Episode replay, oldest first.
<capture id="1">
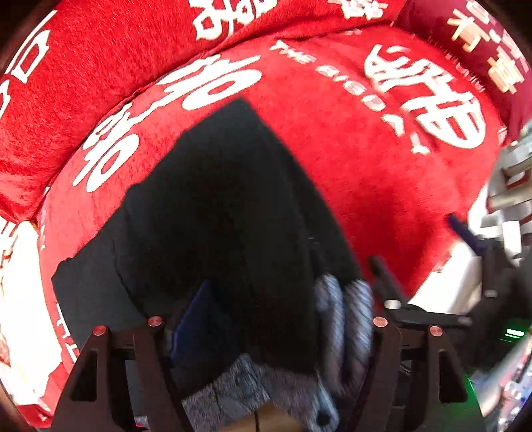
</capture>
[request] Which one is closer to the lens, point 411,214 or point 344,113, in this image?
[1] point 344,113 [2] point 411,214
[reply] 2
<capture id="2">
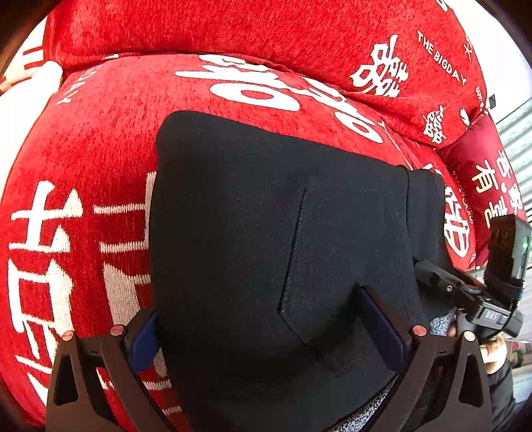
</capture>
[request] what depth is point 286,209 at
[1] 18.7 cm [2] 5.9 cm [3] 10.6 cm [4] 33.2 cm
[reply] 3
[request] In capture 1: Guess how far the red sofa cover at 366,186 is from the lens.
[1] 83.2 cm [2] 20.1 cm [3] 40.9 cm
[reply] 2
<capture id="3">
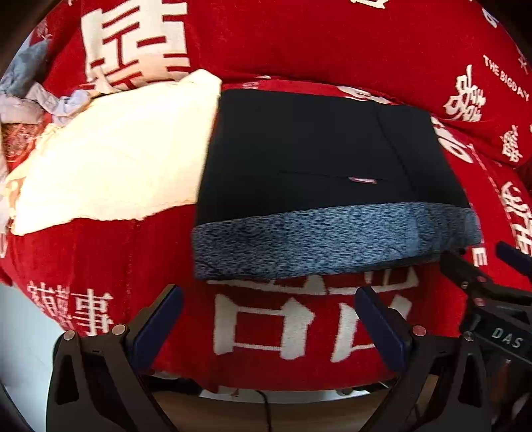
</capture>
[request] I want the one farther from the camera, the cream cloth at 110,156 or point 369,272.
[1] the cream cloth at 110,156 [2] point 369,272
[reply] 1
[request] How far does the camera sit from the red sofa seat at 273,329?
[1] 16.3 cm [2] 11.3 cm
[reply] 1
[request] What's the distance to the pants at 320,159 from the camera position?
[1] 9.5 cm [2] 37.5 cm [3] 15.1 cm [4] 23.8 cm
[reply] 3
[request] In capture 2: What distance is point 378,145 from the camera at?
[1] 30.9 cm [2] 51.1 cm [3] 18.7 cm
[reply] 1
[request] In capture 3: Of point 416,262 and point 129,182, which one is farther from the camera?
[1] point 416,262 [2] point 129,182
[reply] 2
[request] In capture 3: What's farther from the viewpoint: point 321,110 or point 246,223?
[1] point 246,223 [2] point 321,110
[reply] 2
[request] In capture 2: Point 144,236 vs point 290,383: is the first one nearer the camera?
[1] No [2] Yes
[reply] 1
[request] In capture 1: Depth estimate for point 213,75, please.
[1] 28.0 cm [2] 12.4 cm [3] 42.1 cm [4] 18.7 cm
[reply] 1
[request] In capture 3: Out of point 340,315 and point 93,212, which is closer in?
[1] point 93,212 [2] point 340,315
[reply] 2
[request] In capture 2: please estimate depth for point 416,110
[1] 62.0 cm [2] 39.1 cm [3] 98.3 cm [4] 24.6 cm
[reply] 2
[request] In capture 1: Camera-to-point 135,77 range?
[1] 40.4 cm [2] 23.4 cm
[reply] 2
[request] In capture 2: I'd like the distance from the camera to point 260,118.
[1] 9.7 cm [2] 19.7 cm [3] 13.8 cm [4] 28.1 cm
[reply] 2
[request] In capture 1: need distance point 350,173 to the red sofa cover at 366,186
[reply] 2.3 cm.
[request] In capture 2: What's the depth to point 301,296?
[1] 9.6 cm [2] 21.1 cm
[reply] 1
